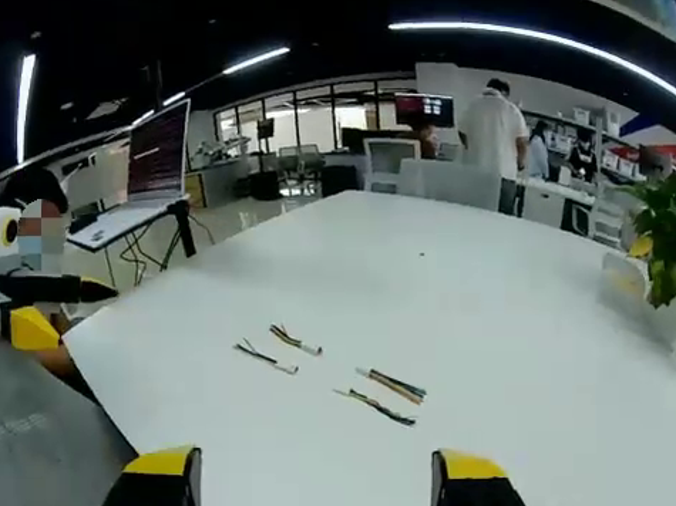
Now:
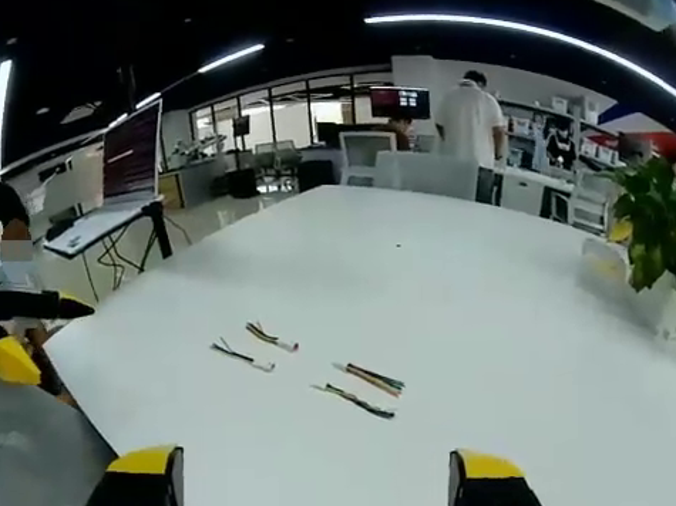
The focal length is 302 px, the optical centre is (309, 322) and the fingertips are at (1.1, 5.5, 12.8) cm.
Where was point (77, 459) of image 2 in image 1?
[94, 453]
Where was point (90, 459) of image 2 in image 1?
[108, 454]
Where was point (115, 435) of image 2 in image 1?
[135, 433]
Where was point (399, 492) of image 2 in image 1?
[416, 499]
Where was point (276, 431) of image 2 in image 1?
[298, 434]
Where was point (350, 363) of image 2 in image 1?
[373, 369]
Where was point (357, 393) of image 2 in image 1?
[379, 399]
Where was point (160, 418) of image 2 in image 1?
[180, 415]
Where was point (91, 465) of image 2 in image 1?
[109, 461]
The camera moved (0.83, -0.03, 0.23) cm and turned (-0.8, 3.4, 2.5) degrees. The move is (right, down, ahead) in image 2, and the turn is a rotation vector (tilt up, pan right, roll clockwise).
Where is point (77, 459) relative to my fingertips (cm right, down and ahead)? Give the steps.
In image 1: (94, 453)
Lens distortion: too large to triangulate
Estimated depth ≈ 21.0 cm
Right of the camera ≈ -23.1 cm
Down from the camera ≈ 13.7 cm
Offset = (right, down, depth) - fingertips = (-23.1, 13.7, 21.0) - (1.1, 5.5, 12.8) = (-24.2, 8.2, 8.2) cm
Is that point where the fingertips would close? no
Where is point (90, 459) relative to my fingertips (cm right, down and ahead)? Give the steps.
In image 1: (108, 454)
Lens distortion: too large to triangulate
Estimated depth ≈ 22.0 cm
Right of the camera ≈ -22.0 cm
Down from the camera ≈ 13.8 cm
Offset = (right, down, depth) - fingertips = (-22.0, 13.8, 22.0) - (1.1, 5.5, 12.8) = (-23.1, 8.3, 9.2) cm
Is that point where the fingertips would close? no
